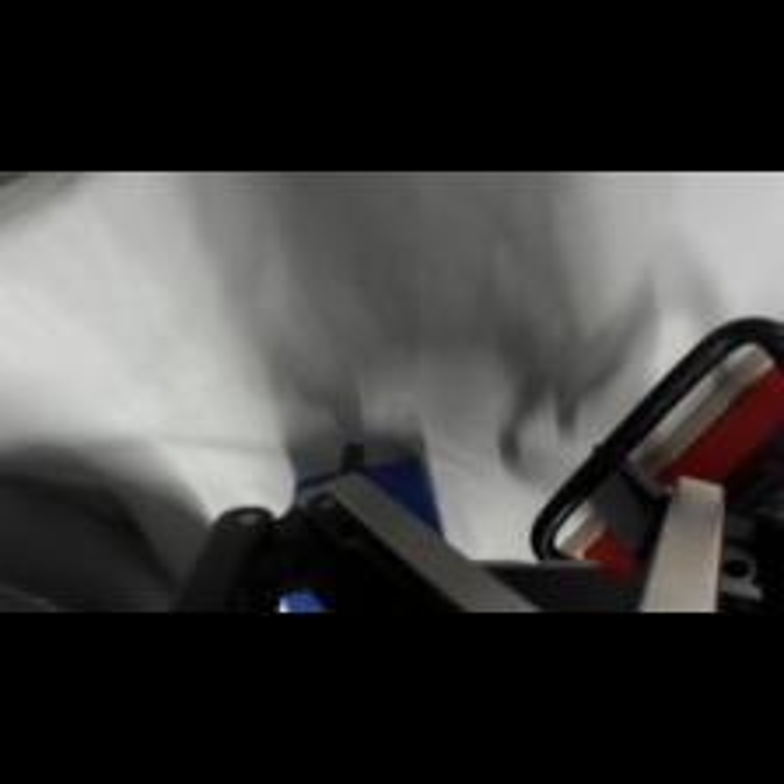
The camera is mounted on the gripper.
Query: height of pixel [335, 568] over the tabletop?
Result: 69 mm.
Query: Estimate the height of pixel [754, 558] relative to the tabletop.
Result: 73 mm.
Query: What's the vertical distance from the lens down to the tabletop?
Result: 146 mm.
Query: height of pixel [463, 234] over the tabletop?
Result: 0 mm.
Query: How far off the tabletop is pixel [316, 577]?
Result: 66 mm.
